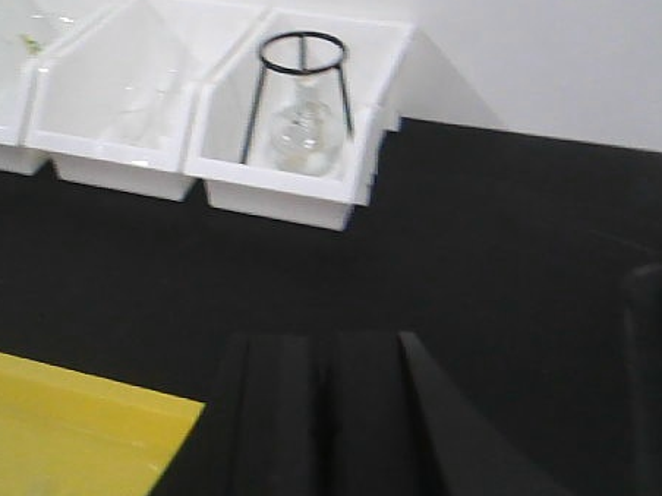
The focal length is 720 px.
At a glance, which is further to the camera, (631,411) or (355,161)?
(355,161)

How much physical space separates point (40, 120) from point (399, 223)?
34.7 cm

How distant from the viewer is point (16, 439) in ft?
1.627

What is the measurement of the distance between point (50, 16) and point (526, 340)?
64.7 centimetres

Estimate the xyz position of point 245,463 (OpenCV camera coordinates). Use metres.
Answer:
(-0.010, 0.024, 0.085)

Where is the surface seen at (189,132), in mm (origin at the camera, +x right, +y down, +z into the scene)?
(-125, -103, 635)

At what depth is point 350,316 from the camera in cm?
58.3

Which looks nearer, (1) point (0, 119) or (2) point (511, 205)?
(2) point (511, 205)

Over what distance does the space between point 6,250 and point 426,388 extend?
24.32 inches

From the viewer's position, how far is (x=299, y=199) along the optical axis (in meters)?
0.639

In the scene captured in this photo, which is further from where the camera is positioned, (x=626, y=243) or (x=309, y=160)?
(x=309, y=160)

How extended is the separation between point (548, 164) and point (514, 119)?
70mm

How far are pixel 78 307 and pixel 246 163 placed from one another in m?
0.209

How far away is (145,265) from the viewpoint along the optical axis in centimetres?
62.5

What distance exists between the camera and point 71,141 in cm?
65.8

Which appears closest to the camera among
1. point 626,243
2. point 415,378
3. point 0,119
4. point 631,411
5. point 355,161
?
point 415,378

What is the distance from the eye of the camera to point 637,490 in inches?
18.71

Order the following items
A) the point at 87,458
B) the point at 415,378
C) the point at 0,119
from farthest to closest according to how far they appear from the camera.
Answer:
the point at 0,119
the point at 87,458
the point at 415,378

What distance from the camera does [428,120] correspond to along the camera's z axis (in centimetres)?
80.7

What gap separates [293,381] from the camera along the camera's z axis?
100 millimetres

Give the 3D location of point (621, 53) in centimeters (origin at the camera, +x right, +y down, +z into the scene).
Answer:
(28.3, -19.0, 70.1)

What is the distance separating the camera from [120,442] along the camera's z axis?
1.612 ft

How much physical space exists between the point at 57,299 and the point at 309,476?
558 mm
